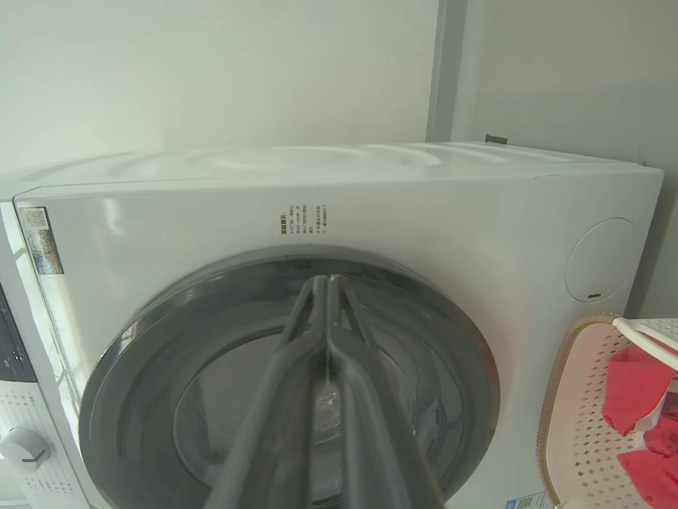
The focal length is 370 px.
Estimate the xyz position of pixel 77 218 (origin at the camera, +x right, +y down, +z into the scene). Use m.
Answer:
(-0.238, -0.033, 0.333)

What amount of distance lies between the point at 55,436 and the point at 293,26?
0.865 metres

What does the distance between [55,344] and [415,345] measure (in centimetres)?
38.6

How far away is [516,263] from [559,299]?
0.270 feet

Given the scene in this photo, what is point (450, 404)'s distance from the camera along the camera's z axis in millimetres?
433

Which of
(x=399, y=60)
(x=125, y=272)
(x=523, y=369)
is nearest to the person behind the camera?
(x=125, y=272)

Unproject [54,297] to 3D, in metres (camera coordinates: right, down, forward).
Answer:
(-0.279, 0.042, 0.352)

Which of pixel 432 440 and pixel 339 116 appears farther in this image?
pixel 339 116

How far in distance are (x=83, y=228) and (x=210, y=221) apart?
0.371 ft

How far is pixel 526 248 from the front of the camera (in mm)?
413

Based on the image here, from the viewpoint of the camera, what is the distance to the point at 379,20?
2.800 ft

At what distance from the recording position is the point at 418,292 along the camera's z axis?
38.1 centimetres

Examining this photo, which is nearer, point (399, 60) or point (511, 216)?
point (511, 216)

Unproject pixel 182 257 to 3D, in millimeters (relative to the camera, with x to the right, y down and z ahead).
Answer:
(-154, 3, 360)

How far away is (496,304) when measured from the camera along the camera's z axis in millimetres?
429

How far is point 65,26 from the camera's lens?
757 mm

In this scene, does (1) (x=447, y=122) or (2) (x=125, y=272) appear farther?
(1) (x=447, y=122)

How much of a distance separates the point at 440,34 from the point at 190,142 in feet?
2.094

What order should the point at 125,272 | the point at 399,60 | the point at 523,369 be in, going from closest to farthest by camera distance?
the point at 125,272 < the point at 523,369 < the point at 399,60

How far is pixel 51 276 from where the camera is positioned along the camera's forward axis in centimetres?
34.4

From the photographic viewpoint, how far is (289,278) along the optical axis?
341mm

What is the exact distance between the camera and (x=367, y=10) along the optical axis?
843 millimetres

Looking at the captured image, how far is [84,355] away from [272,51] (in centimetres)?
73.7
